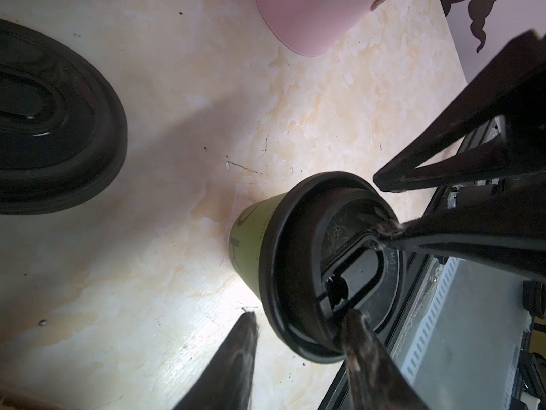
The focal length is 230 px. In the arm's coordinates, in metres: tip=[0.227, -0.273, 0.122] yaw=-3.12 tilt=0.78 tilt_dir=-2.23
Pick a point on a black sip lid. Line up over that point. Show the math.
Black sip lid: at (293, 255)
Going straight down, the gripper lands at: (296, 327)
Error right in the image ~ -0.002 m
Error up in the image ~ 0.027 m
Image right, in the arm's axes = (cos(yaw), sin(yaw)) = (cos(-3.12), sin(-3.12)) = (-1.000, -0.022)
Image up, in the arm's axes = (-sin(yaw), cos(yaw)) = (0.022, -1.000)
Move = error right * image right + error up * image up = -0.002 * (-1.000, -0.022) + 0.027 * (0.022, -1.000) = (0.003, -0.027) m
New position = tip + move = (0.227, -0.273) + (0.003, -0.027) = (0.230, -0.300) m
Distance to move = sqrt(0.003**2 + (-0.027)**2) = 0.027 m
Lined up before moving (within 0.02 m)? 0.027 >= 0.02, so no
